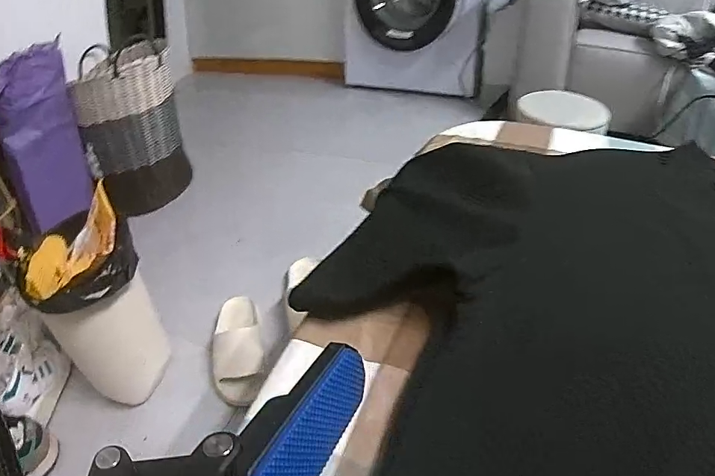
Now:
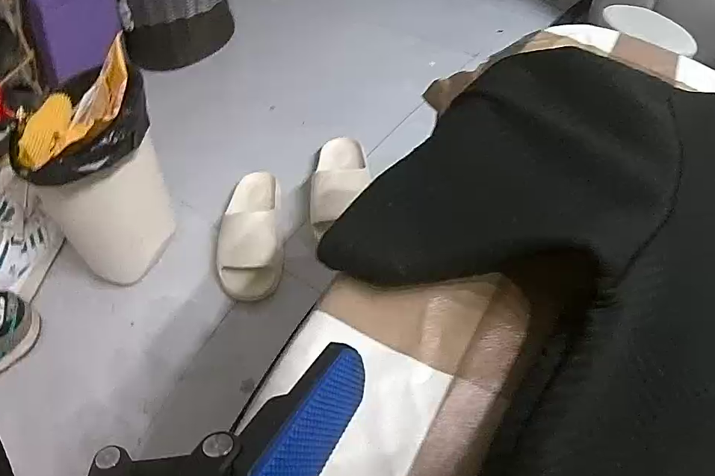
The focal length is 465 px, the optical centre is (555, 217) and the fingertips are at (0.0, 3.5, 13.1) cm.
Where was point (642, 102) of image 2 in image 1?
[506, 173]
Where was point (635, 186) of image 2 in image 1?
[496, 229]
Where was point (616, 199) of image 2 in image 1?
[481, 240]
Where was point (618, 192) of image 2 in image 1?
[483, 236]
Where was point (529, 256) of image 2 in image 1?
[421, 283]
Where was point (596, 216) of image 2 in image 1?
[465, 253]
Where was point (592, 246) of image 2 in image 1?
[457, 270]
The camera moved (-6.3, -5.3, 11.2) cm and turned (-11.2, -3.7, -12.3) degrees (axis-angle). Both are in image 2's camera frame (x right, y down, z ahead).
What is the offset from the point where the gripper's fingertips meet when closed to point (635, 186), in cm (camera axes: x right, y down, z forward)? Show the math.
Same point in image 1: (496, 229)
Lens distortion: small
With the camera's turn undone = (496, 229) rotated by (11.2, 3.7, 12.3) degrees = (534, 128)
Shift in x = 534 - 635 = -101 px
Pixels from centre = 534 - 555 = -21 px
Depth = (focal length * move right - pixels from centre * move ahead) / shift = (465 * (-6.3) - (-21) * 11.2) / (-101) = (-2929.5 - (-235.2)) / (-101) = -2694.3 / (-101) = 26.7 cm
Right of the camera = (x - centre x) * depth / focal length = (635 - 555) * 26.7 / 465 = 4.6 cm
Down from the camera = (y - centre y) * depth / focal length = (186 - 217) * 26.7 / 465 = -1.8 cm
Offset = (right, down, depth) - fingertips = (4.6, -1.8, 26.7) - (0.0, 3.5, 13.1) = (4.6, -5.3, 13.6) cm
Between the fingers? no
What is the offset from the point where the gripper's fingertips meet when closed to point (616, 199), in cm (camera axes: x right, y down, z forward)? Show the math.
Same point in image 1: (481, 240)
Lens distortion: small
With the camera's turn undone = (481, 240) rotated by (11.2, 3.7, 12.3) degrees = (517, 136)
Shift in x = 517 - 616 = -99 px
Pixels from centre = 517 - 555 = -38 px
Depth = (focal length * move right - pixels from centre * move ahead) / shift = (465 * (-6.3) - (-38) * 11.2) / (-99) = (-2929.5 - (-425.6)) / (-99) = -2503.9 / (-99) = 25.3 cm
Right of the camera = (x - centre x) * depth / focal length = (616 - 555) * 25.3 / 465 = 3.3 cm
Down from the camera = (y - centre y) * depth / focal length = (199 - 217) * 25.3 / 465 = -1.0 cm
Offset = (right, down, depth) - fingertips = (3.3, -1.0, 25.3) - (0.0, 3.5, 13.1) = (3.3, -4.5, 12.2) cm
Between the fingers? no
